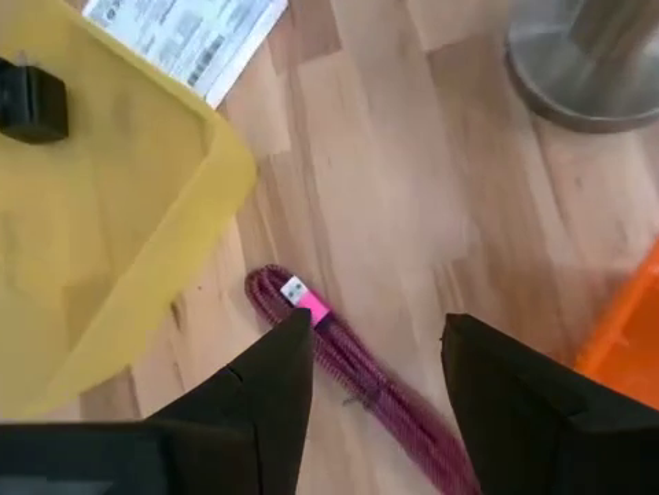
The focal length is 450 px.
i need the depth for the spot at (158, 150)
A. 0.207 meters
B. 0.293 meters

B

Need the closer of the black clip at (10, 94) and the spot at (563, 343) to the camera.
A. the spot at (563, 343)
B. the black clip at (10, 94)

A

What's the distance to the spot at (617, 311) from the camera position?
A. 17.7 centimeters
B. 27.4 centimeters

A

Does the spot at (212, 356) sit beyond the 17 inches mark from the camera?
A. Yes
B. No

B

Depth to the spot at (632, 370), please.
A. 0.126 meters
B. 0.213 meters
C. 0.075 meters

B

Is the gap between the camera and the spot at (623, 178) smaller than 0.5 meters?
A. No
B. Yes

B

